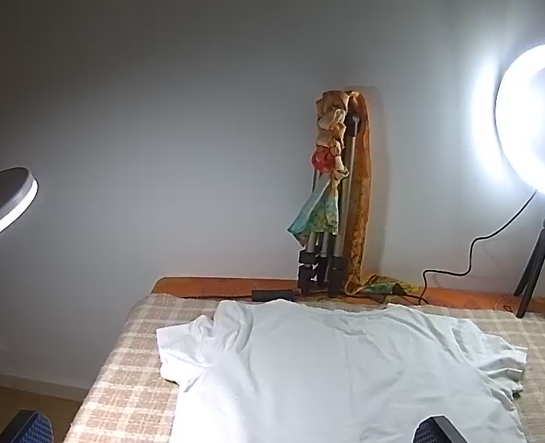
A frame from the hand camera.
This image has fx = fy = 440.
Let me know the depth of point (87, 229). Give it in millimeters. 766
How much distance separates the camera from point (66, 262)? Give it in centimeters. 79.0
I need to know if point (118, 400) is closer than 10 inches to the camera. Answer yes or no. No.
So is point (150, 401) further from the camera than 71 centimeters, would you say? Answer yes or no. No.
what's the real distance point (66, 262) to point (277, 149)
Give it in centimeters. 46.4
